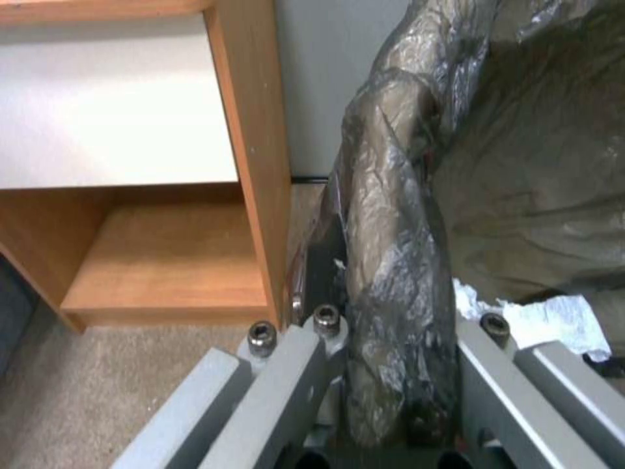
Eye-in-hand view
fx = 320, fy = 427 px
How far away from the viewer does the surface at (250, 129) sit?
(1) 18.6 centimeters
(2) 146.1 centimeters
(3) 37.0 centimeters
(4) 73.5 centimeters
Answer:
3
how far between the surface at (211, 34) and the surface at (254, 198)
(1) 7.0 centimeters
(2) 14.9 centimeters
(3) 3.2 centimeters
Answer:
2
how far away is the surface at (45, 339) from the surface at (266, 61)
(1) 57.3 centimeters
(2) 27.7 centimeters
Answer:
1
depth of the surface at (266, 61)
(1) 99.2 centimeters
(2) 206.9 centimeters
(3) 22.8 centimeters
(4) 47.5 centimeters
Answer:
4
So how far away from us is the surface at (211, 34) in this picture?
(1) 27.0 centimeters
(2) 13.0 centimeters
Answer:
1
